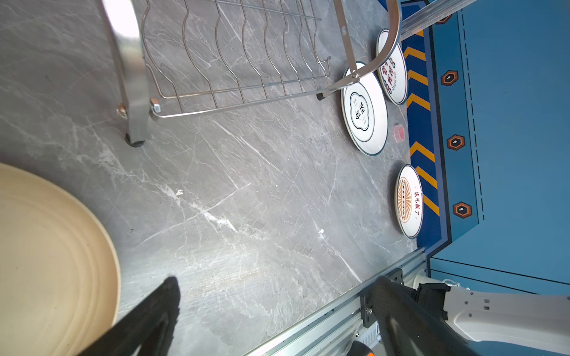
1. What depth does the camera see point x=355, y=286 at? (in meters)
0.417
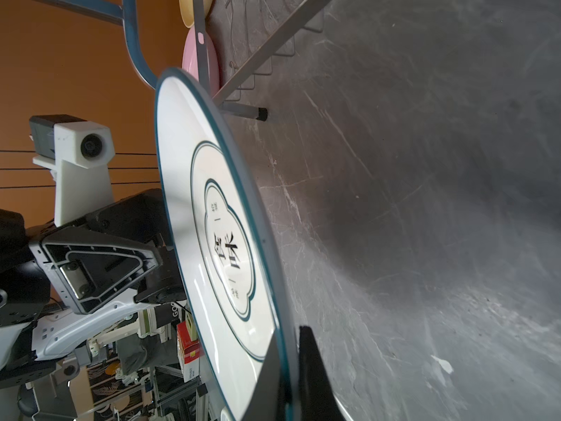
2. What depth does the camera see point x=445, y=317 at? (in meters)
0.156
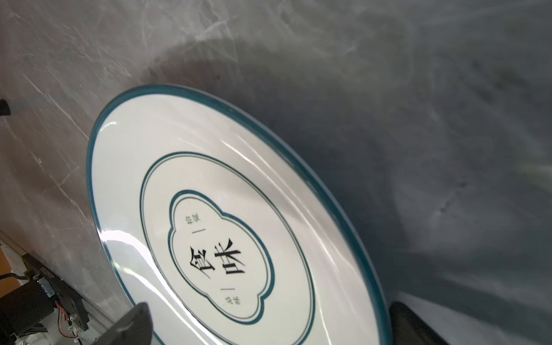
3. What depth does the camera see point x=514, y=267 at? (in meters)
0.084
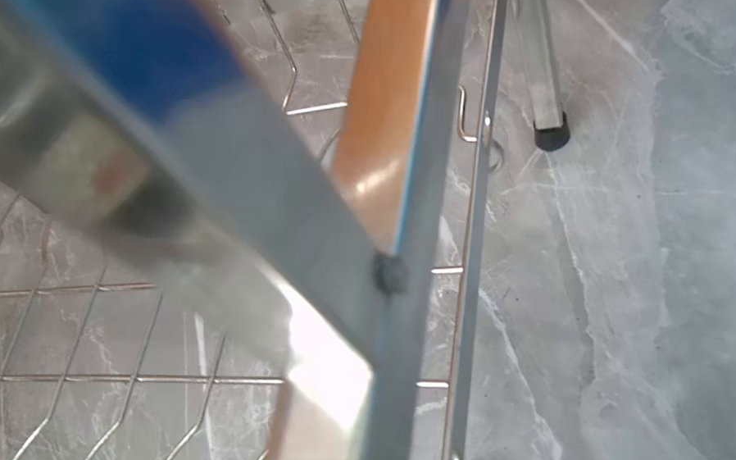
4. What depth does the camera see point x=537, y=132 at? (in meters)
0.253
